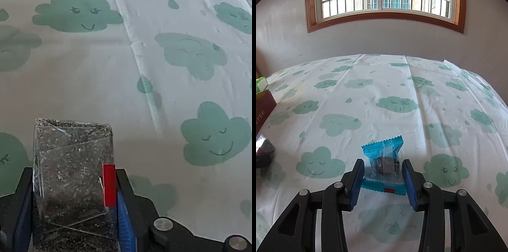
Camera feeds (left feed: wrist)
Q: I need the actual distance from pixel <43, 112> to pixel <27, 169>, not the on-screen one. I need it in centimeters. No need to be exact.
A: about 4 centimeters
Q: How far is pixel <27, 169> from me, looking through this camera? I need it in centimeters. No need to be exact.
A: about 11 centimeters
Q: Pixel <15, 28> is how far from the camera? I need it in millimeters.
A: about 156 millimeters
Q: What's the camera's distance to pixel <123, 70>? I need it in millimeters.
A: about 170 millimeters
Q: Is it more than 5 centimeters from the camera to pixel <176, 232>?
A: yes
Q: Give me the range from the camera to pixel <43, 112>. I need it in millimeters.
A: about 141 millimeters
